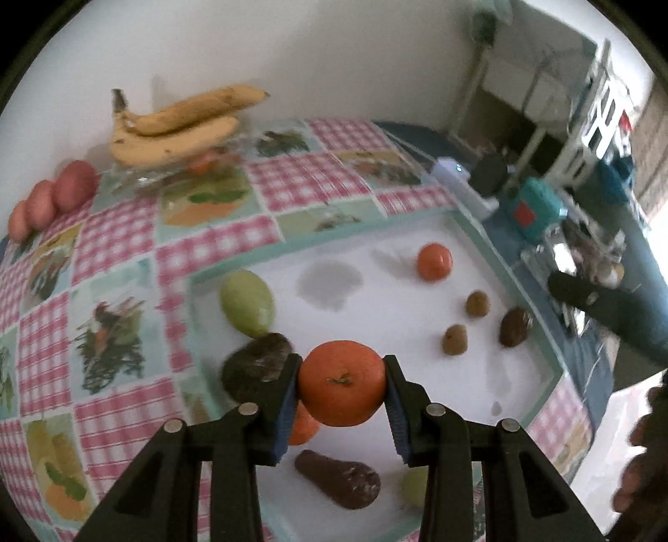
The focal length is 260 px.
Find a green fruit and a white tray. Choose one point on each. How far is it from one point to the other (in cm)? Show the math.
Green fruit: pixel (246, 299), depth ≈ 16.5 cm
White tray: pixel (400, 315), depth ≈ 21.9 cm
Offset across the image ≈ 11.6 cm
Depth offset = 21.9 - 16.5 = 5.4 cm
Straight-line distance = sqrt(offset across the image^2 + depth offset^2) = sqrt(11.6^2 + 5.4^2) = 12.8 cm
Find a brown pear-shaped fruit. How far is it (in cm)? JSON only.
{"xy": [351, 484], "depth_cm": 12.1}
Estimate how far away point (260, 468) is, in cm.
13.9
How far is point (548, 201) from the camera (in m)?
0.279
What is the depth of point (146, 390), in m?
0.148
